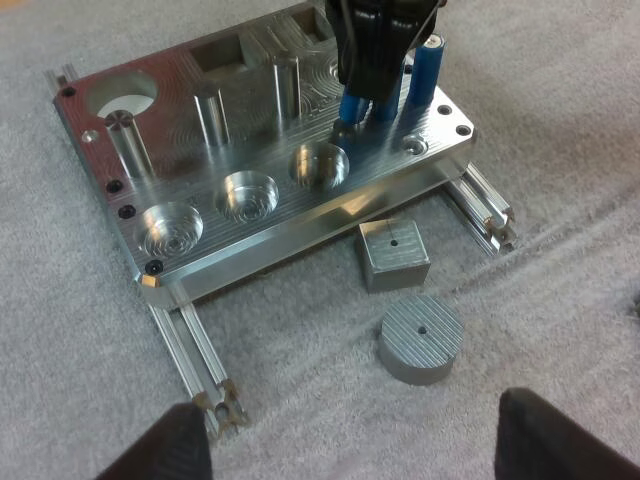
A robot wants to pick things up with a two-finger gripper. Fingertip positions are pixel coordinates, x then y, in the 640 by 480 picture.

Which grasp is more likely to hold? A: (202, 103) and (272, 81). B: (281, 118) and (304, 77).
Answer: B

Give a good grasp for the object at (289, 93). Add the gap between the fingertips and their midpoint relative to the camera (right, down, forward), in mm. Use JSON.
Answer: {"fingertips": [[258, 98], [315, 95]], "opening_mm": 39, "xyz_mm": [-31, -104, 413]}

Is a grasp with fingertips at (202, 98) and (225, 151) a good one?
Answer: Yes

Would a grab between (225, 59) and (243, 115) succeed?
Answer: No

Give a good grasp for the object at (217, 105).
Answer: [[177, 138], [248, 112]]

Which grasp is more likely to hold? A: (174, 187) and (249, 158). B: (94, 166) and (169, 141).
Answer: B

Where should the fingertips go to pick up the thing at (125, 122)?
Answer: [[101, 163], [162, 144]]

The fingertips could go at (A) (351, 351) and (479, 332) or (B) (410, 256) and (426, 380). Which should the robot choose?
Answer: A

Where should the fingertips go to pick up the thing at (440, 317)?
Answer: [[363, 327], [471, 365]]

